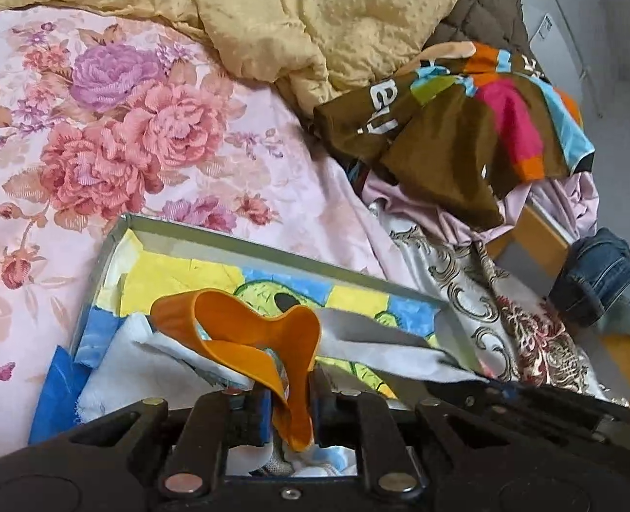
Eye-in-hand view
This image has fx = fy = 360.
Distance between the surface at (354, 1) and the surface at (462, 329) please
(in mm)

Roughly 629 mm in a straight line.

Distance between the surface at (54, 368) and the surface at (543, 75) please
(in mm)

Roughly 903 mm in a straight line.

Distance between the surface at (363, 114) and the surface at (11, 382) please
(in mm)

Roughly 550 mm in a straight line.

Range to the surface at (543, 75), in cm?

Somewhere near 61 cm.

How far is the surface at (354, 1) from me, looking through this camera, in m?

The depth is 0.59 m.

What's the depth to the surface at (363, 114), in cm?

I'd estimate 54 cm.

